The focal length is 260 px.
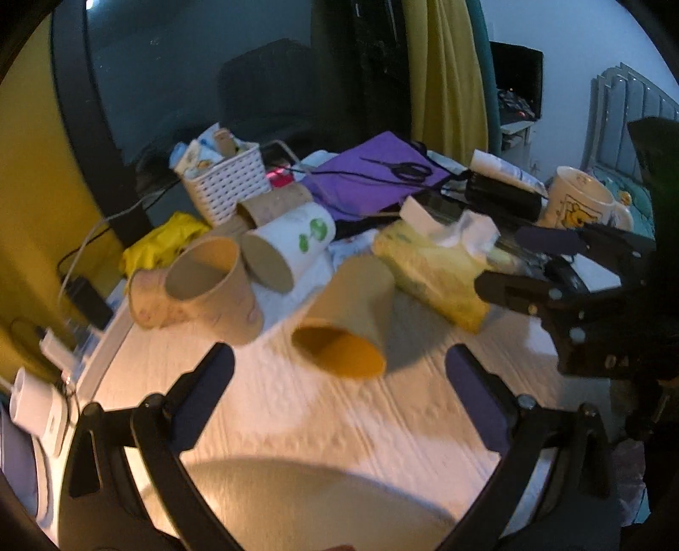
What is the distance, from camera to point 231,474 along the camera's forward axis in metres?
0.139

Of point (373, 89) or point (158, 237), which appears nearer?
point (158, 237)

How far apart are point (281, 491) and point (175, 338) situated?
19.6 centimetres

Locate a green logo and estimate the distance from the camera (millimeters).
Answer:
(318,229), 256 millimeters

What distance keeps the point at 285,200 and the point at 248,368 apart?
0.187 metres

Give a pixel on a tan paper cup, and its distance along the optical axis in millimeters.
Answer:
[347, 315], 153 millimeters

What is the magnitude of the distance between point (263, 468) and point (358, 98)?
99.8 centimetres

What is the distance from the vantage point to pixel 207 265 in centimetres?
21.8

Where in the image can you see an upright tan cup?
[212, 283]

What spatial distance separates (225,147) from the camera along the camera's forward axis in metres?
0.285

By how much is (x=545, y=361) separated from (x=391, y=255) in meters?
0.171

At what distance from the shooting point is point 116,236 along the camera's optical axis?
0.264 metres

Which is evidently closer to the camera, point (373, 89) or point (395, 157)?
point (395, 157)

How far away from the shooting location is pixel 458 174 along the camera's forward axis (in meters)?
0.331

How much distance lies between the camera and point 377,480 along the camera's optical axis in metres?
0.132

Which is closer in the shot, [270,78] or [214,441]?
[214,441]

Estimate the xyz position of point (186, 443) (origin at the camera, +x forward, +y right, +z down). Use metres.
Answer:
(0.064, -0.051, 0.057)

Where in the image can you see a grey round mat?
[306, 503]

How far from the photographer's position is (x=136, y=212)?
0.304m

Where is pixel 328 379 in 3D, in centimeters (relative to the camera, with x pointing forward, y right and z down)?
(19.4, -0.7, 8.2)

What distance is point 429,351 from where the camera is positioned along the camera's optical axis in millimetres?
195
